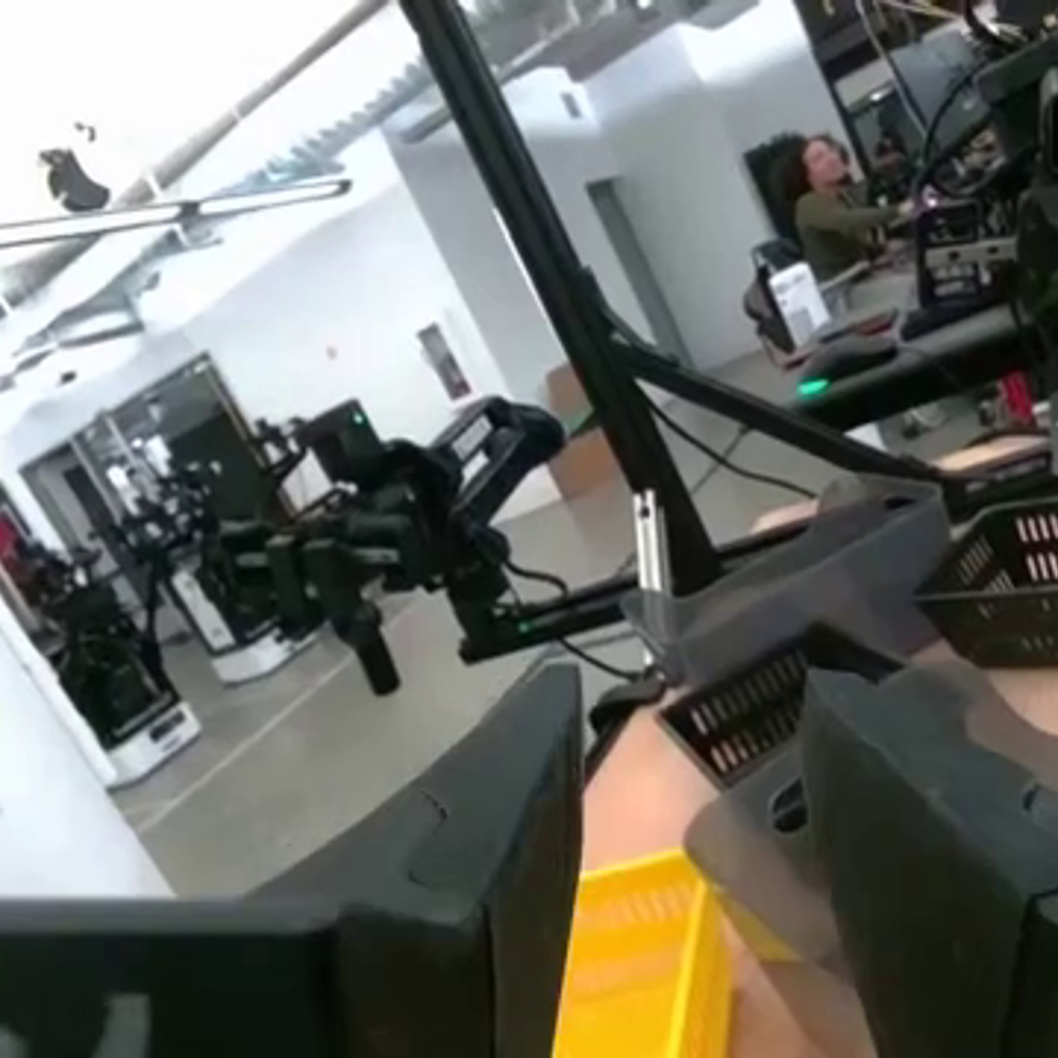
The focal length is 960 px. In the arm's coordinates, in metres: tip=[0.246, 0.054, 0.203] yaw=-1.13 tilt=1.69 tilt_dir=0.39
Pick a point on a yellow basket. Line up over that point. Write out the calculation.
Yellow basket: at (633, 944)
Where the gripper would land: below the image
Offset right in the image ~ -0.088 m
Offset up in the image ~ 0.251 m
Image right, in the arm's axes = (cos(yaw), sin(yaw)) = (cos(-1.13), sin(-1.13)) = (0.427, -0.904)
Image up, in the arm's axes = (-sin(yaw), cos(yaw)) = (0.904, 0.427)
Move = offset right * image right + offset up * image up = -0.088 * (0.427, -0.904) + 0.251 * (0.904, 0.427) = (0.189, 0.187) m
Goal = tip + move = (0.246, 0.054) + (0.189, 0.187) = (0.435, 0.241) m
Length of the move = sqrt(0.189**2 + 0.187**2) = 0.266 m
Lined up before moving (within 0.02 m)? 0.266 >= 0.02, so no
